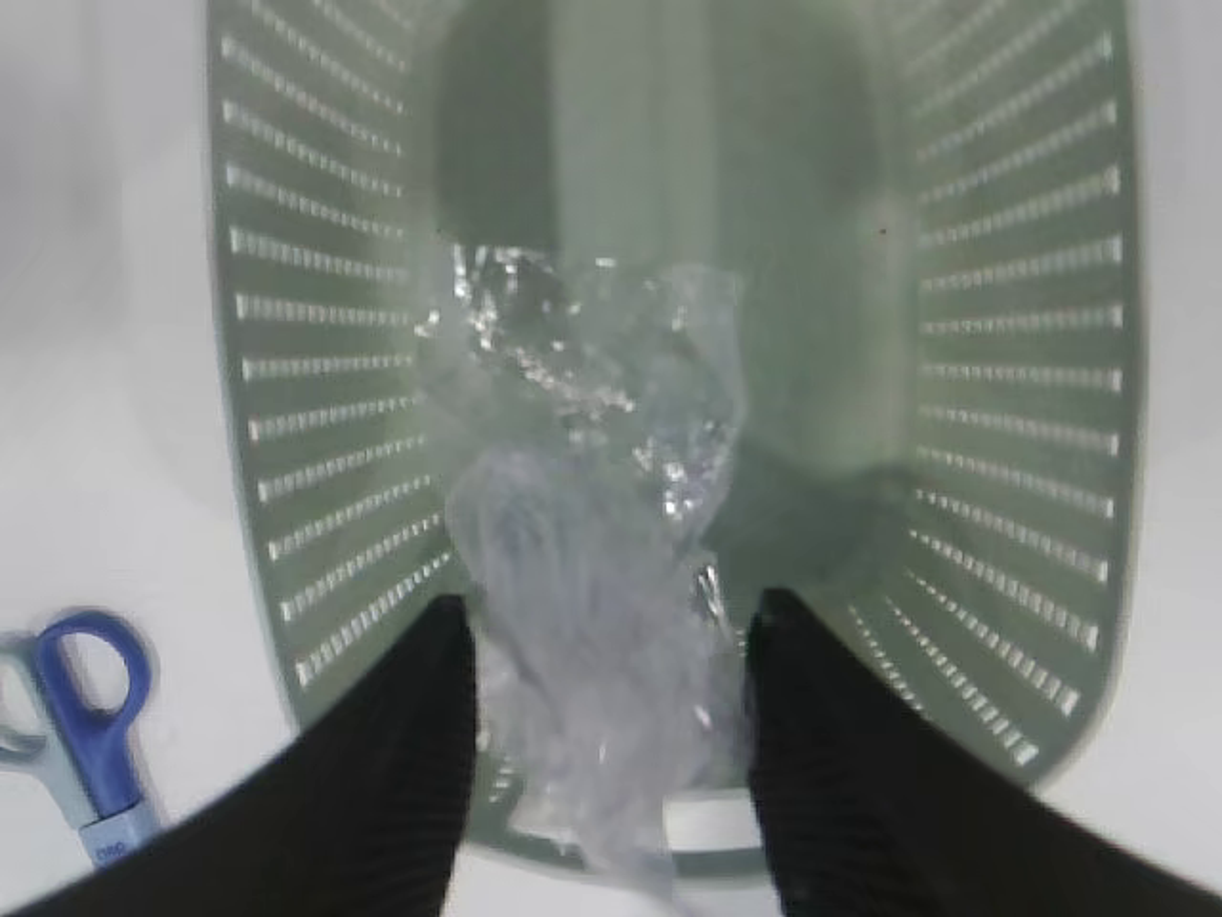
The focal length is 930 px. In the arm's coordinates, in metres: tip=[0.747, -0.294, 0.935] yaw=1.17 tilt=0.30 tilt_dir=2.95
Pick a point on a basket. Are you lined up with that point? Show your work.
Basket: pixel (995, 383)
Where the gripper would land: (627, 455)
Offset right in the picture ≈ 0.082 m
Offset up in the picture ≈ 0.023 m
Picture right, in the arm's axes = (cos(yaw), sin(yaw)) = (cos(1.17), sin(1.17)) = (0.390, 0.921)
Picture up, in the arm's axes = (-sin(yaw), cos(yaw)) = (-0.921, 0.390)
Move = offset right × picture right + offset up × picture up = 0.082 × (0.390, 0.921) + 0.023 × (-0.921, 0.390) = (0.011, 0.084) m
New position = tip + move = (0.747, -0.294) + (0.011, 0.084) = (0.758, -0.210) m
Length of the move = √(0.011² + 0.084²) = 0.085 m
Lined up (within 0.02 m)? 0.085 ≥ 0.02, so no
